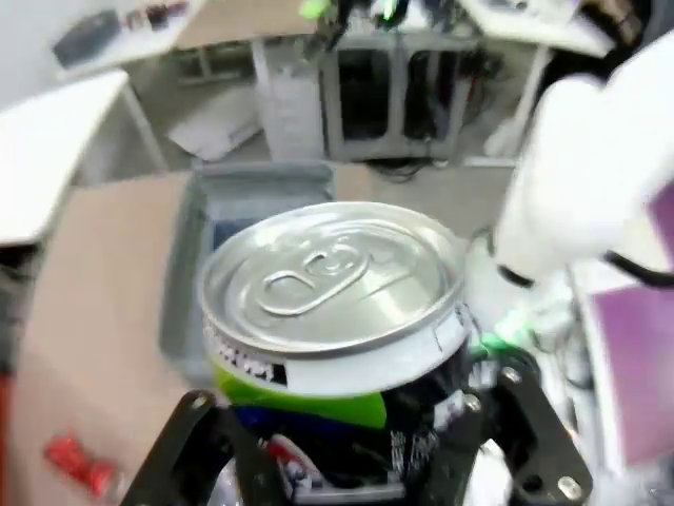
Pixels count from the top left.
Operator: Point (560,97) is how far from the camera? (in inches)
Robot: 13.9 in
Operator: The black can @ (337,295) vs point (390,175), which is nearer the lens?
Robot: the black can @ (337,295)
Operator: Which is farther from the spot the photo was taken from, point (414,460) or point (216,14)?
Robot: point (216,14)
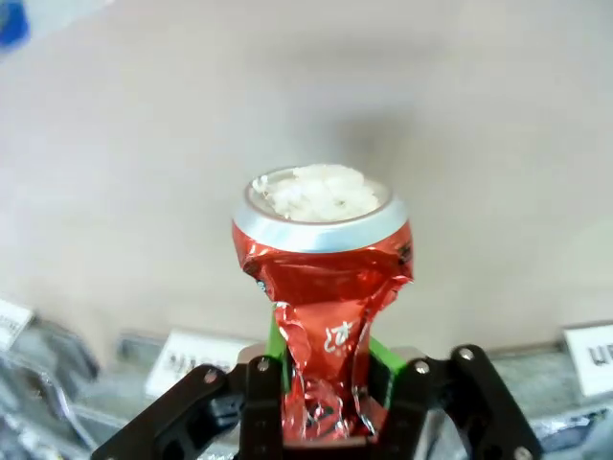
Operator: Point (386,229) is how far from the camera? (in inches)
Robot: 4.4 in
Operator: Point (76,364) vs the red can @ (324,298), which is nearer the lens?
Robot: the red can @ (324,298)
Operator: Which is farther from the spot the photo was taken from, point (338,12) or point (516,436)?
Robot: point (338,12)
